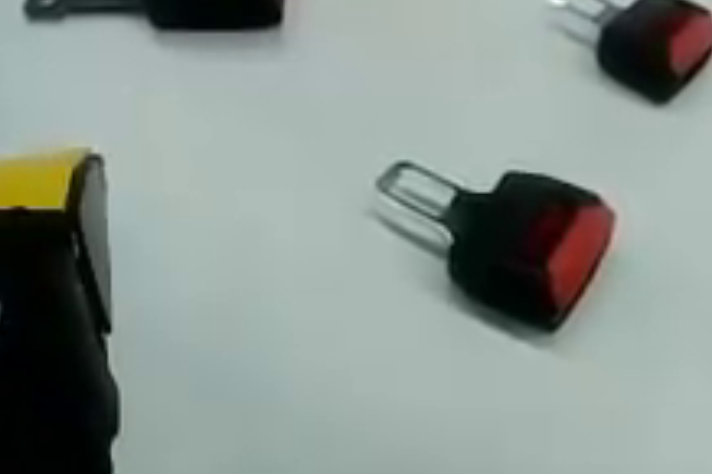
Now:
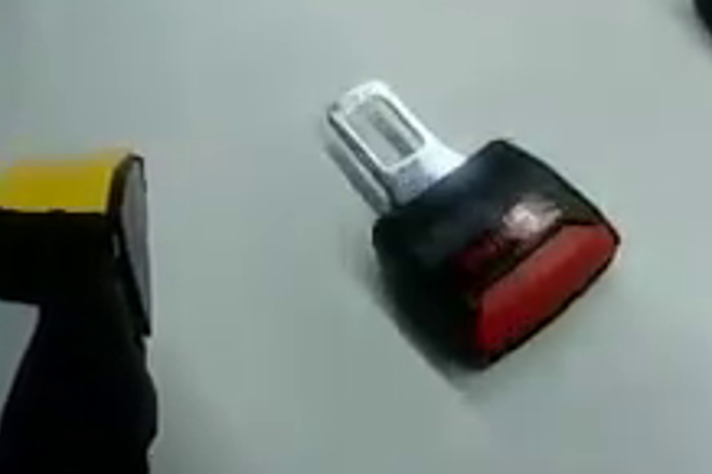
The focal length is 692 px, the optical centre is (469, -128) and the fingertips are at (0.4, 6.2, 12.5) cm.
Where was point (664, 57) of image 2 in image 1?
[588, 101]
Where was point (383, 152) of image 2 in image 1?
[430, 201]
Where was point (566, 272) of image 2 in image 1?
[591, 245]
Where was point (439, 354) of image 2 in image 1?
[521, 325]
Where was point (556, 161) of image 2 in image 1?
[554, 175]
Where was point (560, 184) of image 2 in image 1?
[568, 186]
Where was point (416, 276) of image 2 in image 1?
[494, 267]
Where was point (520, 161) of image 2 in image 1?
[533, 180]
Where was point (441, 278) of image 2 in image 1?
[514, 261]
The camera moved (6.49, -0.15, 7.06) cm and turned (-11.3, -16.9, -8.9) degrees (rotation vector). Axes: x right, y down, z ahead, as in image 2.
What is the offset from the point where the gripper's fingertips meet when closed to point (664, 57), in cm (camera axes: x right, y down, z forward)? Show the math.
Match in image 1: (588, 101)
Lens distortion: significant, but it mostly cancels in the depth
Corrected for the turn = (588, 101) rotated by (11.3, 16.9, 8.9) degrees = (774, 3)
Parallax in x = 774 − 664 = 110 px
Pixels from centre = 774 − 469 = 305 px
Depth = (focal length × move right − pixels from centre × move ahead) / parallax = (692 × 6.49 − 305 × 7.06) / 110 = (4491.08 − 2153.3) / 110 = 2337.78 / 110 = 21.3 cm
Right of the camera ≈ 6.3 cm
Down from the camera ≈ 6.0 cm
Offset = (right, down, depth) − fingertips = (6.3, 6.0, 21.3) − (0.4, 6.2, 12.5) = (5.9, -0.2, 8.8) cm
Between the fingers? no
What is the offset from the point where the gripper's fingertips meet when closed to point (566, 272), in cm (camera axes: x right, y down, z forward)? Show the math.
Match in image 1: (591, 245)
Lens distortion: significant, but it mostly cancels in the depth
Corrected for the turn = (591, 245) rotated by (11.3, 16.9, 8.9) degrees = (746, 136)
Parallax in x = 746 − 566 = 180 px
Pixels from centre = 746 − 469 = 277 px
Depth = (focal length × move right − pixels from centre × move ahead) / parallax = (692 × 6.49 − 277 × 7.06) / 180 = (4491.08 − 1955.62) / 180 = 2535.46 / 180 = 14.1 cm
Right of the camera ≈ 2.3 cm
Down from the camera ≈ 9.3 cm
Offset = (right, down, depth) − fingertips = (2.3, 9.3, 14.1) − (0.4, 6.2, 12.5) = (1.9, 3.1, 1.6) cm
Between the fingers? no
